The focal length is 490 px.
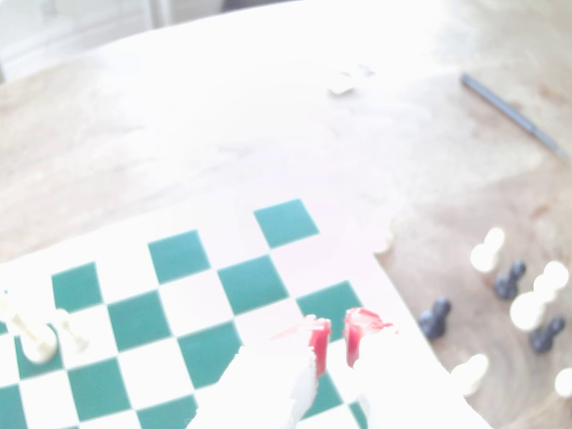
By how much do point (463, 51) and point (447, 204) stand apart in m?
0.244

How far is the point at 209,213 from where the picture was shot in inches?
13.22

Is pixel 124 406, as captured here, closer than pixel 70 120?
Yes

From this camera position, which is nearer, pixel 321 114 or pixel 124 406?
pixel 124 406

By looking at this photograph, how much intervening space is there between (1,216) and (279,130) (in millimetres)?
244

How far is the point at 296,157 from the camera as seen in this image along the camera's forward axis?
37.2 centimetres

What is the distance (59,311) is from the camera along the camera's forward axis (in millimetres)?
250

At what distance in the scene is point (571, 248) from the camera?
314mm

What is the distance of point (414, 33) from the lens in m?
0.514

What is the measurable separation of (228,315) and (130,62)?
0.322 m

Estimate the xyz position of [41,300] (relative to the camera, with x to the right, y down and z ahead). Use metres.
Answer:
(-0.165, 0.057, 0.285)

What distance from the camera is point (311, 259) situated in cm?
31.1

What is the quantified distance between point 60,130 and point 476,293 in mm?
372

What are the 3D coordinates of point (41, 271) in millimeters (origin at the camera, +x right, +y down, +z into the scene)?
(-172, 39, 301)

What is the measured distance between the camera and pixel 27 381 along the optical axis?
0.809ft

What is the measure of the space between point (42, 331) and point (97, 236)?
0.087 m

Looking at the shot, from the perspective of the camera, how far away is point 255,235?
323 mm

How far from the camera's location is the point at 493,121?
40.8 centimetres

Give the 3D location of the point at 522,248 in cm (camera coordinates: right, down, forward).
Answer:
(16.9, 2.4, 31.5)

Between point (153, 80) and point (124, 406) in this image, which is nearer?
point (124, 406)

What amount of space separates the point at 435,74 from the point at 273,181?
0.721 ft
